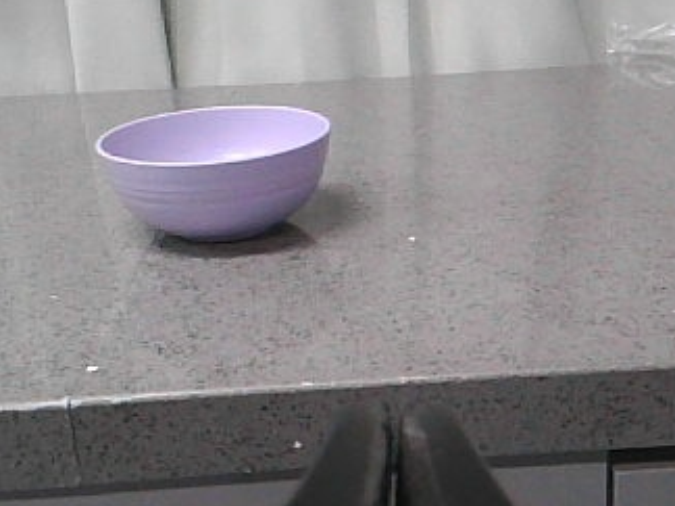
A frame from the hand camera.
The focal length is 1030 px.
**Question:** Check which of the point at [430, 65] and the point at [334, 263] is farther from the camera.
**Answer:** the point at [430, 65]

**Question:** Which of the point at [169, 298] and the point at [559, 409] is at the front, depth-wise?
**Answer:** the point at [559, 409]

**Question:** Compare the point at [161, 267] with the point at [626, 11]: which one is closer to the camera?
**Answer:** the point at [161, 267]

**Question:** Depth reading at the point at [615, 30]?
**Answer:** 1025 mm

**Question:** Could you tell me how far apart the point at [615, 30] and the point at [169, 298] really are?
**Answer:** 668 mm

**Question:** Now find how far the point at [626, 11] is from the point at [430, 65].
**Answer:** 204 mm

